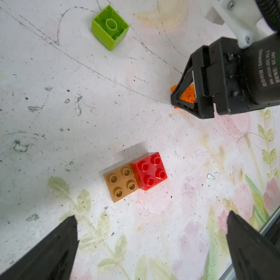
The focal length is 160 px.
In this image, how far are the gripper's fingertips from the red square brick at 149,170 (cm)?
8.5 cm

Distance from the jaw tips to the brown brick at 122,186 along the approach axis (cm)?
7.5 cm

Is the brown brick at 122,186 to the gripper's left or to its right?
left

